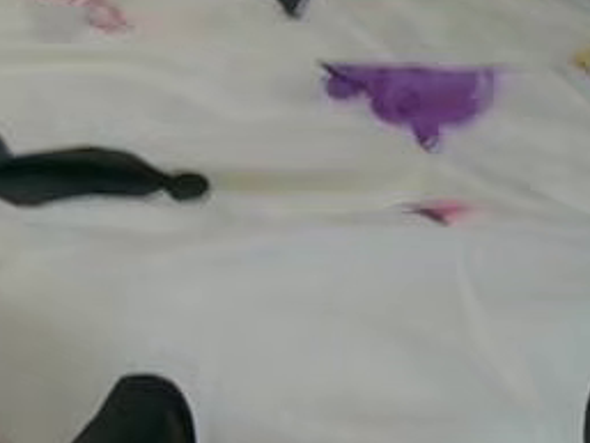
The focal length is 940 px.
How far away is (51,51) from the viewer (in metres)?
0.535

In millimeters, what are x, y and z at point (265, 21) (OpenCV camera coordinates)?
(-19, -128, 619)

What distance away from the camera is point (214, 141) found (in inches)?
18.14

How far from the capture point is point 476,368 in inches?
10.77

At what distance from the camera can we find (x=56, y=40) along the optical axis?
0.553 m

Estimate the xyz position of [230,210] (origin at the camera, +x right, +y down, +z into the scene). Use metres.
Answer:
(-0.028, -0.004, 0.408)

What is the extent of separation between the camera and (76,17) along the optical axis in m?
0.591

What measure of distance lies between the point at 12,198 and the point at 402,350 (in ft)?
0.617

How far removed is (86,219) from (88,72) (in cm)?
15.9

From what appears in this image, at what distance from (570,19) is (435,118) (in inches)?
9.48

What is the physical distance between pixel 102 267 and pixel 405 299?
4.50 inches

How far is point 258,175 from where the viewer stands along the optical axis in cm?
42.8

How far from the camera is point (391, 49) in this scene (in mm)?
602

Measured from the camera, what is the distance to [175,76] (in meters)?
0.525

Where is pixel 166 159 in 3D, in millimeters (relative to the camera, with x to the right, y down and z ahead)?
(-59, -28, 435)

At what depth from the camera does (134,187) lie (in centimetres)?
40.9

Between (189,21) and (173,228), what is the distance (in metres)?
0.266
